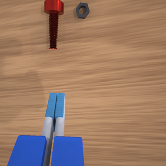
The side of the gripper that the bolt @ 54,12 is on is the left.
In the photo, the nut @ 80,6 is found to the right of the gripper.
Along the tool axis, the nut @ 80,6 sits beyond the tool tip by 14.4 centimeters.
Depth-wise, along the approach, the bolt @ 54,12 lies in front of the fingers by 13.1 centimeters.
